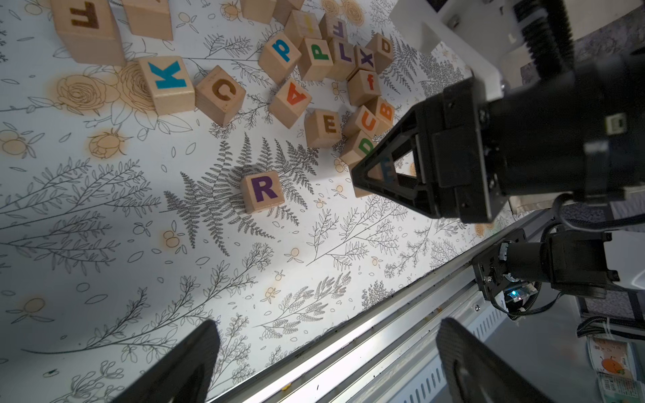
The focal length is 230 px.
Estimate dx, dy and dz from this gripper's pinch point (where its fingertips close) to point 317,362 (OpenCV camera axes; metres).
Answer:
(-0.009, 0.104, 0.135)

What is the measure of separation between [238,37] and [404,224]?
295mm

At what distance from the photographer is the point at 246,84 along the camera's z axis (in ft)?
0.778

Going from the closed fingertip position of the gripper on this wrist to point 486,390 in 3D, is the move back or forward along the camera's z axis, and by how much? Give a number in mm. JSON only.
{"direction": "back", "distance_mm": 29}

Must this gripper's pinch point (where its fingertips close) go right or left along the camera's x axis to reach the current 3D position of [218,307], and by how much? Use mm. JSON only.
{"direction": "left", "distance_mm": 92}

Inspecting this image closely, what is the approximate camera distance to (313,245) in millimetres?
247

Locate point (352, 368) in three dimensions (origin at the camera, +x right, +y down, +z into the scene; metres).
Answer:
(0.029, 0.173, 0.248)

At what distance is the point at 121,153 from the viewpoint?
17.8 centimetres

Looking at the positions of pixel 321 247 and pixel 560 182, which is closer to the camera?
pixel 560 182

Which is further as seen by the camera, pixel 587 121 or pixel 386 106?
pixel 386 106

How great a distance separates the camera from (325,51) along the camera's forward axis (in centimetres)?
25.8

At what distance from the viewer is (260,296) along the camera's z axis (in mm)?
213

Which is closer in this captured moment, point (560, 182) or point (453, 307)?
point (560, 182)

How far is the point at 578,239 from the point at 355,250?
0.358m

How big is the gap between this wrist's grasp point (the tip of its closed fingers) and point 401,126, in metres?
0.117

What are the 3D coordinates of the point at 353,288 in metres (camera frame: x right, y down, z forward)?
(0.033, 0.097, 0.265)

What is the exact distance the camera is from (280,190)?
20.7 centimetres

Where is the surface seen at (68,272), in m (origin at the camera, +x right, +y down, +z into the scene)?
(-0.176, 0.046, 0.154)

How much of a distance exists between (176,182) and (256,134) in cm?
8.5

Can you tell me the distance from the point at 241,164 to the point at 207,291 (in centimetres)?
11.1

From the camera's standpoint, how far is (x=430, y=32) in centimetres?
13.6

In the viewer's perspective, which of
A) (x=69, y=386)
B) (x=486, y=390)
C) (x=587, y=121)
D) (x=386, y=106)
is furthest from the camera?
(x=386, y=106)

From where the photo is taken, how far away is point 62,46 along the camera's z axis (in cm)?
16.9

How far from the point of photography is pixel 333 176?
0.901 ft

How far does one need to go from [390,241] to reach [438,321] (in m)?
0.136

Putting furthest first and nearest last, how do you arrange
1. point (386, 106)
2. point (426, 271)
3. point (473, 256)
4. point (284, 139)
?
point (473, 256) > point (426, 271) > point (386, 106) > point (284, 139)

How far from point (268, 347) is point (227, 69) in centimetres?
25.8
